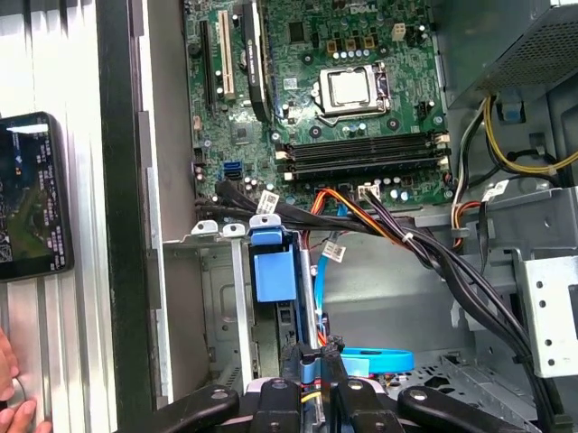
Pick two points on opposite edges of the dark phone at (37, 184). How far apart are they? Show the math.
True size ≈ 16.6 cm
Opposite edges: (37, 112), (37, 275)
Size in the image = 275 - 112 = 163 px
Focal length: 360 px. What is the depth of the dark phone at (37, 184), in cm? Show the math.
Depth = focal length · true size / size in the image = 360 · 16.6 / 163 = 36.7 cm
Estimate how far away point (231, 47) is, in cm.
34.8
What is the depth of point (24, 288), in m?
0.36
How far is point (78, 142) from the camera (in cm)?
37.1
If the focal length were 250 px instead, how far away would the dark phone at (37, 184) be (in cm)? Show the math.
Depth = focal length · true size / size in the image = 250 · 16.6 / 163 = 25.5 cm
